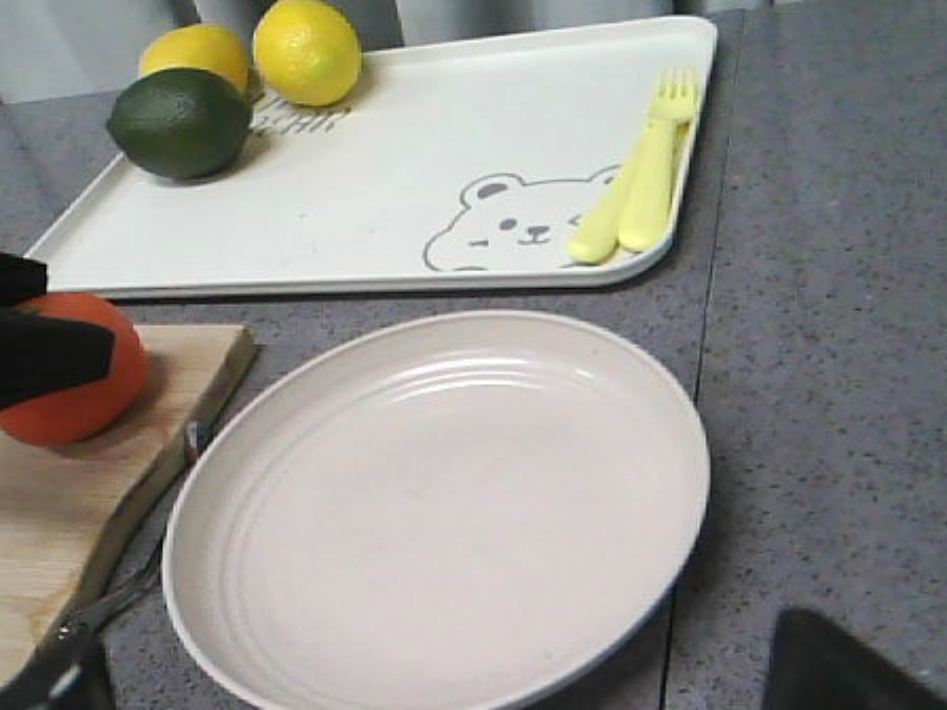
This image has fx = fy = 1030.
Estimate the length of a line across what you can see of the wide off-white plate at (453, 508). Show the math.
Physical span ≈ 18.8 cm
Edges: (181, 637), (695, 408)
Span in pixels = √((695 − 181)² + (637 − 408)²) = 563 px
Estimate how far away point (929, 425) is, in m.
0.36
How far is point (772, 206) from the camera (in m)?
0.48
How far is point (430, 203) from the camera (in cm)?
56.7
